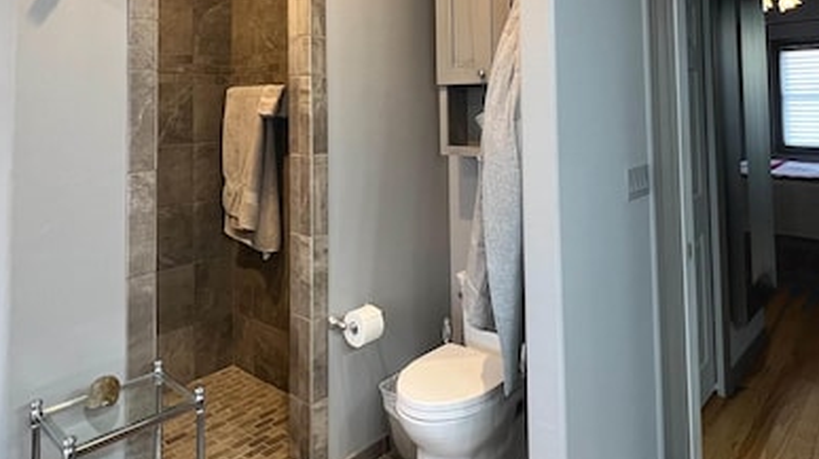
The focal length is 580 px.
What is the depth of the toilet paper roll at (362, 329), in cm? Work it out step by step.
Edge pixels: (340, 333), (384, 314)
True size ≈ 18.5 cm
Apparent size = sqrt((384 - 340)^2 + (333 - 314)^2) = 48 px
Depth = focal length * true size / apparent size = 580 * 18.5 / 48 = 223.5 cm
